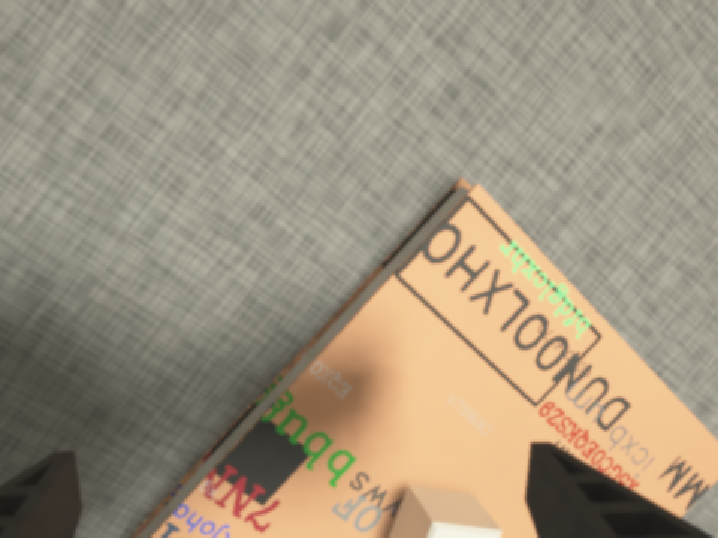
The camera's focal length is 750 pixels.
Q: What distance separates the point at [606, 250] from the camera?
A: Around 23.6 cm
Q: Which is closest to the camera between the point at [485, 516] and the point at [231, 33]?
A: The point at [231, 33]
Q: Work out how far the point at [570, 328] is from the camera's viewpoint.
A: Around 22.7 cm
Q: Quick check: how far is the point at [231, 33] from the point at [340, 212]?
A: Around 5.5 cm
